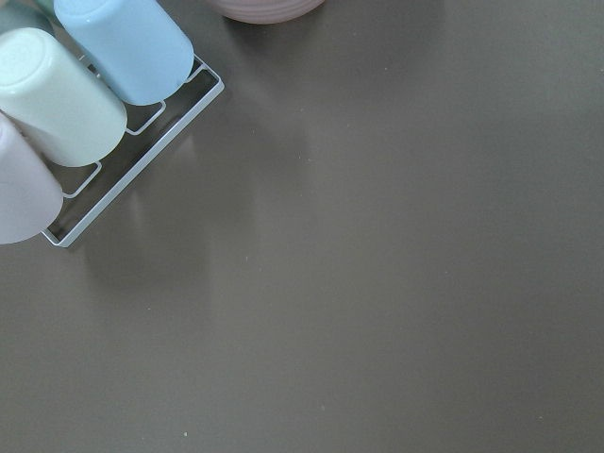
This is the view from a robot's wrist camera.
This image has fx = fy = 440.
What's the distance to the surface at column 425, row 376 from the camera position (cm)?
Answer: Approximately 37.8 cm.
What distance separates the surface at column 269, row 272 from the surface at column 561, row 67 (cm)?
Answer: Approximately 33.6 cm.
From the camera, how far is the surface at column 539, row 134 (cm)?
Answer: Approximately 40.4 cm.
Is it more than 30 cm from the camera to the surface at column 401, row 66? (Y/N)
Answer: Y.
